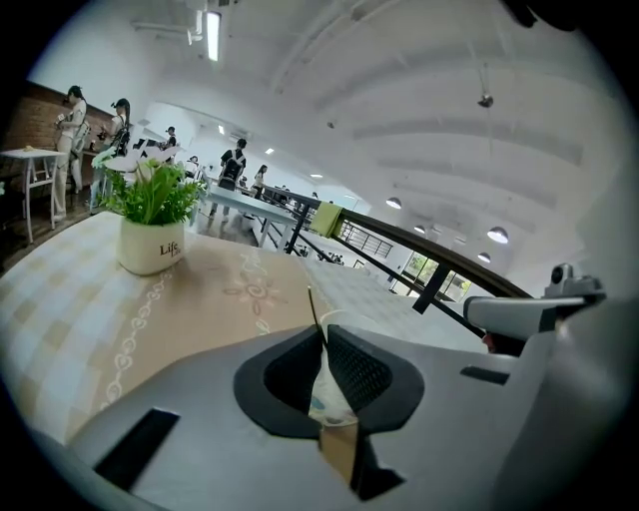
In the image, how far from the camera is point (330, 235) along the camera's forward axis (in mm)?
1025

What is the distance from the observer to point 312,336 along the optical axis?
0.09m

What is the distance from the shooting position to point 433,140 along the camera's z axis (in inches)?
67.91

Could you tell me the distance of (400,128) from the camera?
187.8 cm

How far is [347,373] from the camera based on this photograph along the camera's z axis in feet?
0.25

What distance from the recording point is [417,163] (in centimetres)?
243.3

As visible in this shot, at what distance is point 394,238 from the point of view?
0.68 meters

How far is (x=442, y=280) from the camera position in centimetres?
47.9

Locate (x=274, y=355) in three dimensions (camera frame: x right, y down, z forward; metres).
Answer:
(-0.023, 0.049, 0.064)

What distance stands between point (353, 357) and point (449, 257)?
599 millimetres

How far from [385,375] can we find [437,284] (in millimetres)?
604

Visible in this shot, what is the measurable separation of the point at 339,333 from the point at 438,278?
59.8cm

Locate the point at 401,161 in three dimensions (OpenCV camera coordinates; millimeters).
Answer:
(1699, -1998, 2646)

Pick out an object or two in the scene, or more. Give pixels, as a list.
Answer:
- cup (331, 398)
